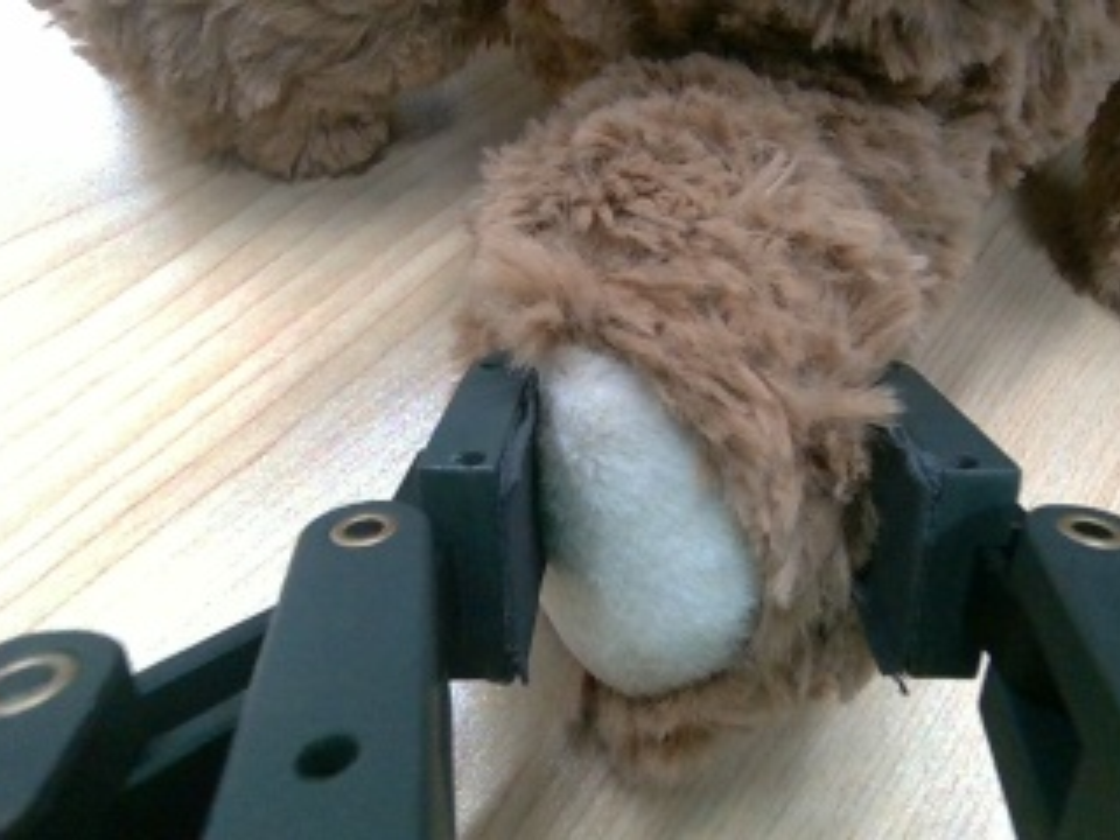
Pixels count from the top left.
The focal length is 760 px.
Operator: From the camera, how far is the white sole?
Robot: 3.3 inches from the camera.
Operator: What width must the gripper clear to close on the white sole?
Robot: Just about 0.8 inches.
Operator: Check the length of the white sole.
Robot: My estimate is 1.4 inches.
